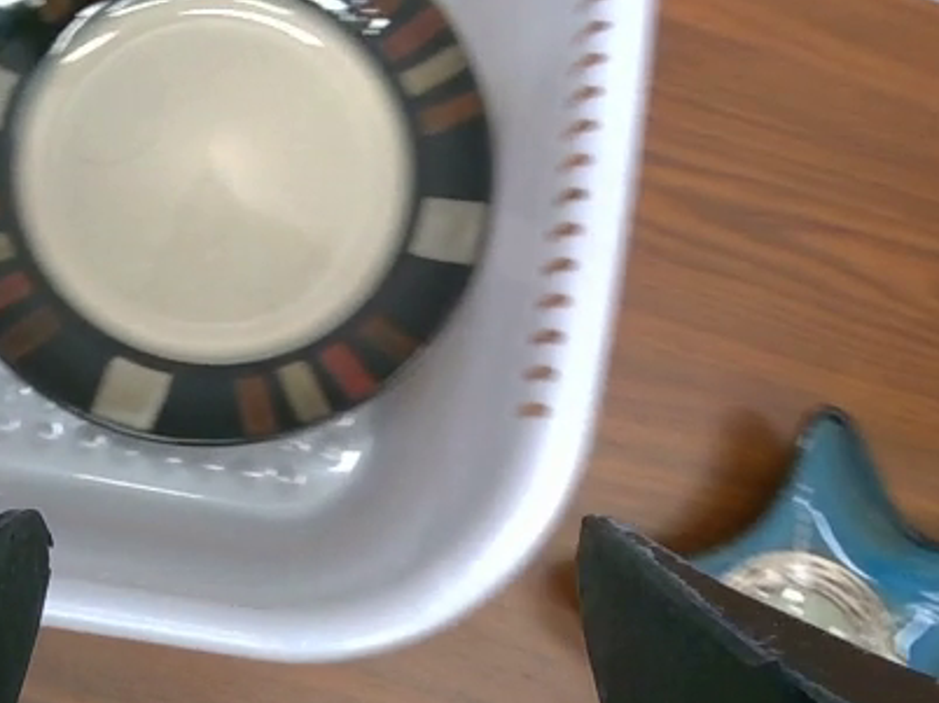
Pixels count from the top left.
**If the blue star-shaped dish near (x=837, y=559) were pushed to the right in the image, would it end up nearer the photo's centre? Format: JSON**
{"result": "no"}

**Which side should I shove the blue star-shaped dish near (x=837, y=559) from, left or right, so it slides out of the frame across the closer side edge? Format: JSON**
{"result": "left"}

